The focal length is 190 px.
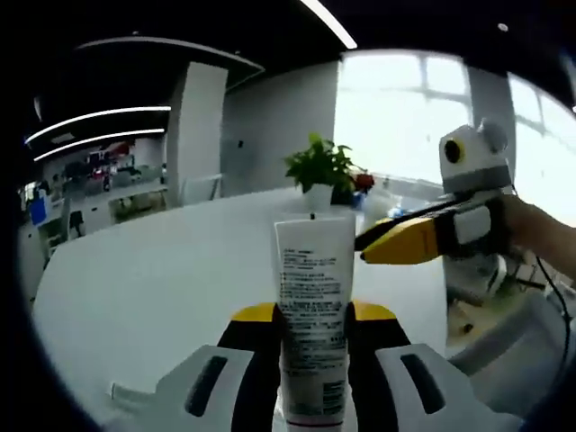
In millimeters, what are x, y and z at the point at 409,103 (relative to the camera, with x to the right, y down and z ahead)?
(1185, -1376, 1665)

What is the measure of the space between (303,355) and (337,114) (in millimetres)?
2520

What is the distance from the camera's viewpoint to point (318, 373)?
0.300 feet

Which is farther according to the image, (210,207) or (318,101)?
(318,101)

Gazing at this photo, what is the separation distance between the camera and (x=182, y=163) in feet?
6.810

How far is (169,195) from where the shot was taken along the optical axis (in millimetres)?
2311

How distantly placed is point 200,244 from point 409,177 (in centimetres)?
215.8

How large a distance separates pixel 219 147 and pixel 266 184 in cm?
96.4

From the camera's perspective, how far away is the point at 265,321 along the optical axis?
8.6cm

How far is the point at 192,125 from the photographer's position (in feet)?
6.546

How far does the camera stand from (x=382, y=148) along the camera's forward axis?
6.572 feet

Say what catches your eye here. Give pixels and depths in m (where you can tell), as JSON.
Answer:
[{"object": "potted plant", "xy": [319, 166], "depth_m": 0.888}, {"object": "table", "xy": [153, 279], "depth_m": 0.308}, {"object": "small white tube", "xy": [135, 394]}]

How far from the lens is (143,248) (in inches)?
16.47

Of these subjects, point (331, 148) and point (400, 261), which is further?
point (331, 148)

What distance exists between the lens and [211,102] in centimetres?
209.3

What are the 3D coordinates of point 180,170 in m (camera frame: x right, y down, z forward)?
(-1.691, -0.686, 2.084)

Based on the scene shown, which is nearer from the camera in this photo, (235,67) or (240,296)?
(240,296)

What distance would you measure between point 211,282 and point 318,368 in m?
0.323
